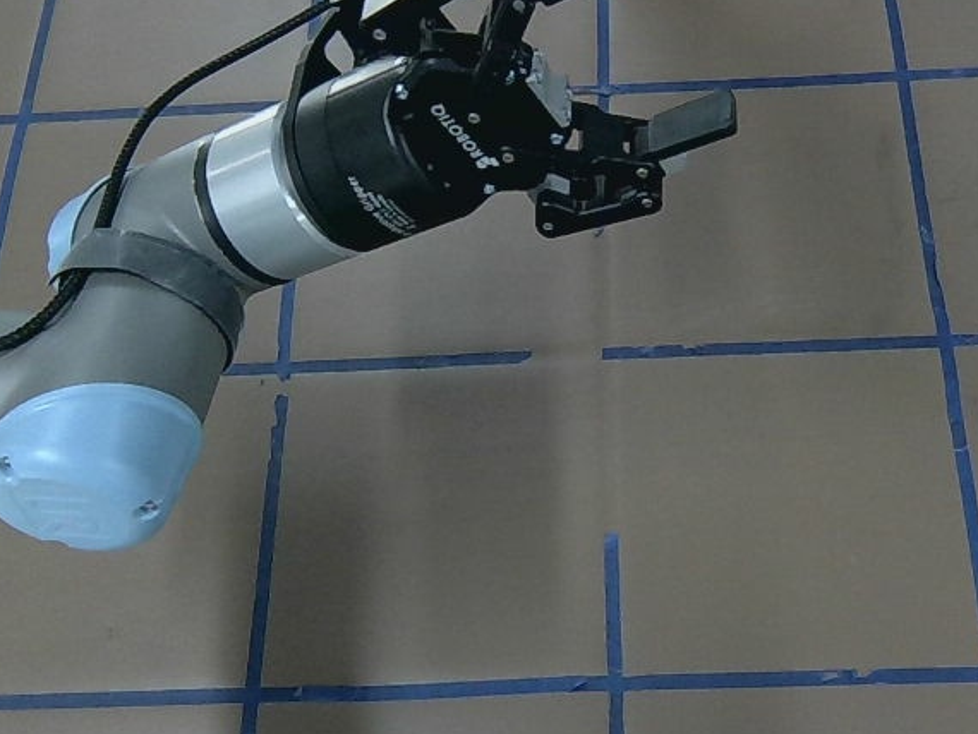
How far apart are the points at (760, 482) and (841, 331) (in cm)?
13.3
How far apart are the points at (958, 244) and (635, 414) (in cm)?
27.9
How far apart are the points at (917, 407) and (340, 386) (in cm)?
41.9
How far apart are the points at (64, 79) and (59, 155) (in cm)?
7.9
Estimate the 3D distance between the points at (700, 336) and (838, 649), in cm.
24.3
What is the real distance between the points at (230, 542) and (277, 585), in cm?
4.6
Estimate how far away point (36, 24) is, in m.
1.044
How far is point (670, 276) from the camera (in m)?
0.905
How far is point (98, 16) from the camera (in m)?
1.043
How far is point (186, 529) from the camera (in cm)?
84.4
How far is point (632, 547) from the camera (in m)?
0.822
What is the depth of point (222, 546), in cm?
83.9
